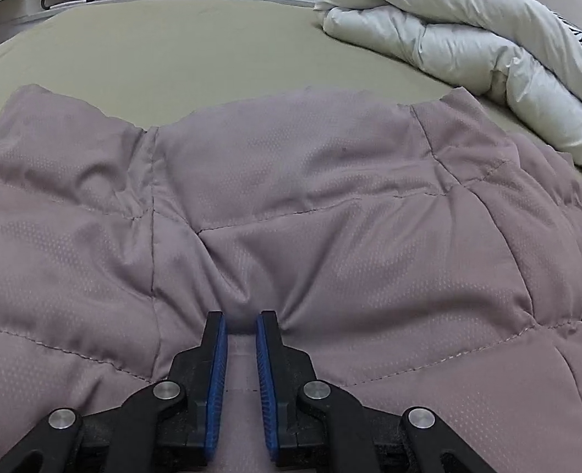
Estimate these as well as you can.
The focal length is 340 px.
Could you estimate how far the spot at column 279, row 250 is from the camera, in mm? About 137 millimetres.
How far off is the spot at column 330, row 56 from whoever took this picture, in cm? About 57.6 centimetres.
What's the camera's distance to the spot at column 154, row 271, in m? About 0.125 metres.
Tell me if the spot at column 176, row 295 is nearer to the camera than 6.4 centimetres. Nope.
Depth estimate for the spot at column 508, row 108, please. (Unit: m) About 0.584 metres.
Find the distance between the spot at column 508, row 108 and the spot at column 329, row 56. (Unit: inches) About 15.8 inches.
